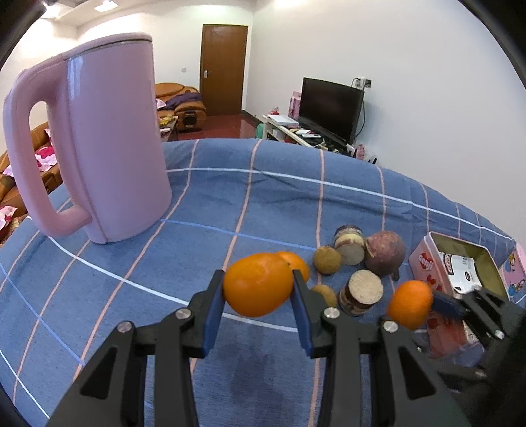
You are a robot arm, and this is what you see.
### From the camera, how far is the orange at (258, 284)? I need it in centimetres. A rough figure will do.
I'd say 10 cm.

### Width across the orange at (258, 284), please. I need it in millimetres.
I'd say 38 mm.

